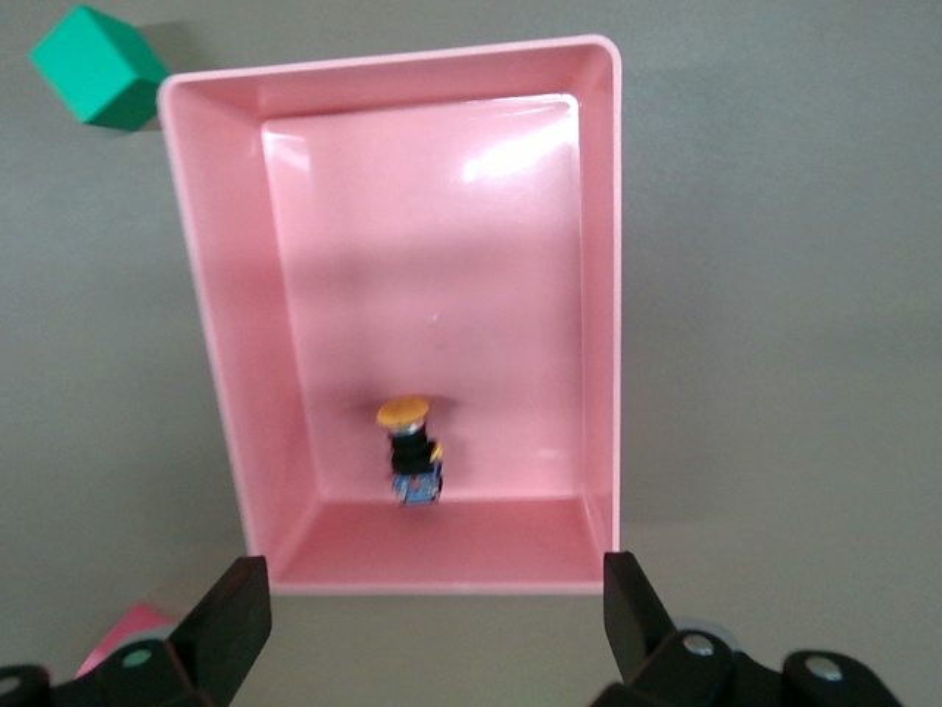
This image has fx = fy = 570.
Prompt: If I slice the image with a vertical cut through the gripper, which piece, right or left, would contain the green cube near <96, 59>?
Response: left

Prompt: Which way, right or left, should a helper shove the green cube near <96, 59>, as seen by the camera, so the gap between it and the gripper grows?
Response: left

